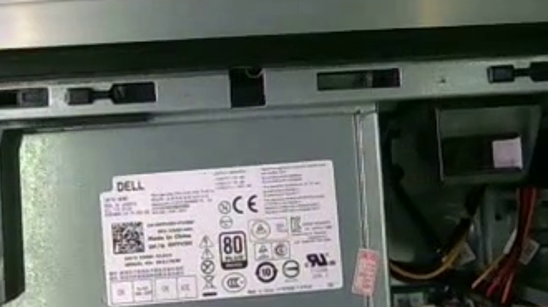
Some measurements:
Edge to edge, the white sticker near (229, 231) spans 4.2 cm.
The longest visible dimension of the white sticker near (229, 231) is 7.7 cm.
The white sticker near (229, 231) appears at a camera distance of 21.6 cm.
